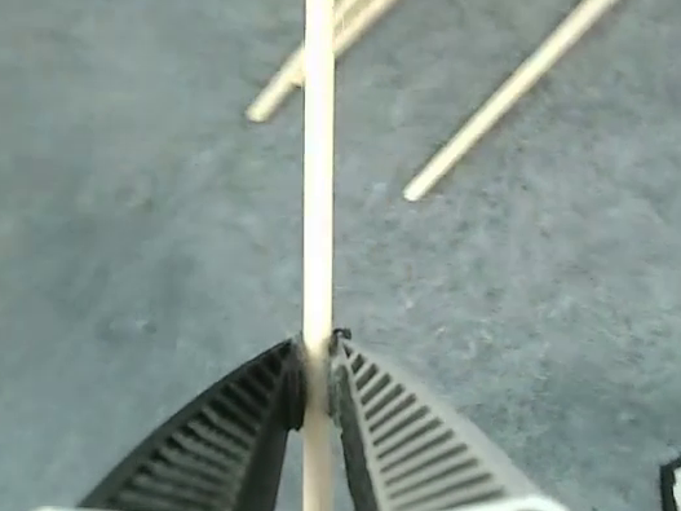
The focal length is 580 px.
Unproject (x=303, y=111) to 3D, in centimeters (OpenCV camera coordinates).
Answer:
(-1.5, -5.7, 23.4)

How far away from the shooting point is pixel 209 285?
270mm

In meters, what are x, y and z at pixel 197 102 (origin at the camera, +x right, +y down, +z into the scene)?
(-0.060, -0.064, 0.246)

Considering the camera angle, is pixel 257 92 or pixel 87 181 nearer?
pixel 257 92

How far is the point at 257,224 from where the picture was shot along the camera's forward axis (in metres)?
0.25

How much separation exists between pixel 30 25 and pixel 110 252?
4.20 inches

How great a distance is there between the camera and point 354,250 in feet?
0.80

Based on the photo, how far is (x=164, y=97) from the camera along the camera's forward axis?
0.821ft

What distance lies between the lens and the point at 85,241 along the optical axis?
0.932 ft

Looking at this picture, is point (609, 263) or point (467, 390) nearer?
point (609, 263)

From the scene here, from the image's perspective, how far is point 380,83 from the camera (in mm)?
221

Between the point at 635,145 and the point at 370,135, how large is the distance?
94 millimetres

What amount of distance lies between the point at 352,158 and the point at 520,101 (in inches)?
2.60

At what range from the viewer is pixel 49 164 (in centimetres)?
27.8

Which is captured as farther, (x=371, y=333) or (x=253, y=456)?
(x=371, y=333)

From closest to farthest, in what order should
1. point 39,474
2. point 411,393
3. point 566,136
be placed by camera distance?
point 411,393
point 566,136
point 39,474

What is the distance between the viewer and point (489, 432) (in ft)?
0.80

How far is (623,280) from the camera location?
0.699 ft

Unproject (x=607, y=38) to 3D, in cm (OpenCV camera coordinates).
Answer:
(8.9, -7.2, 19.4)

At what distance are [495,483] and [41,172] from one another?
26.6 centimetres

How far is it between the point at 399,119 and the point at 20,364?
9.72 inches

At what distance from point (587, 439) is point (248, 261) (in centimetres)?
15.8

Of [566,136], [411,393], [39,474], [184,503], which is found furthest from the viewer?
[39,474]
